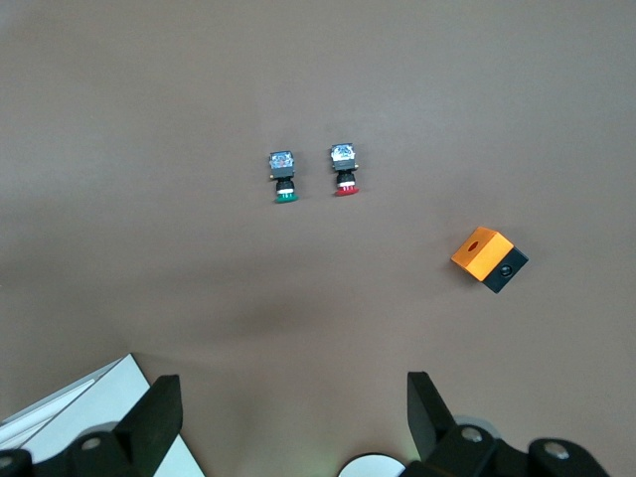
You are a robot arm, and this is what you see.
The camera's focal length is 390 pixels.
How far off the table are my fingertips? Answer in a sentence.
I'd estimate 48.9 cm.
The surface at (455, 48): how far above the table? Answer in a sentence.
It's 0.0 cm up.
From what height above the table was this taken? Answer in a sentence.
The camera is at 64.1 cm.
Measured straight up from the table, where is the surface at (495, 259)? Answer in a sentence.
It's 7.8 cm up.
